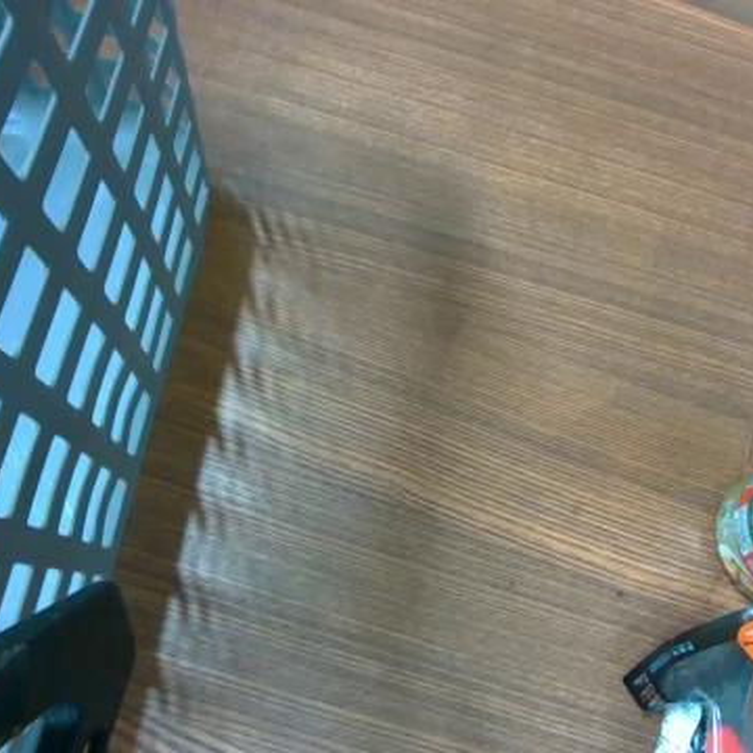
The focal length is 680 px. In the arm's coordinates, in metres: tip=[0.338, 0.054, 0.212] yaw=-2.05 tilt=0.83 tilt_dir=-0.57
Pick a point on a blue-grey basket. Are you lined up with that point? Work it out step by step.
Blue-grey basket: at (5, 178)
Where the gripper would land, going straight down: (421, 633)
Offset right in the picture ≈ -0.103 m
Offset up in the picture ≈ 0.095 m
Picture right, in the arm's axes = (cos(yaw), sin(yaw)) = (cos(-2.05), sin(-2.05)) = (-0.461, -0.887)
Picture up, in the arm's axes = (-sin(yaw), cos(yaw)) = (0.887, -0.461)
Move = offset right × picture right + offset up × picture up = -0.103 × (-0.461, -0.887) + 0.095 × (0.887, -0.461) = (0.132, 0.048) m
Goal = tip + move = (0.338, 0.054) + (0.132, 0.048) = (0.470, 0.102) m
Distance to move = √(0.132² + 0.048²) = 0.140 m
Lined up (within 0.02 m)? 0.140 ≥ 0.02, so no
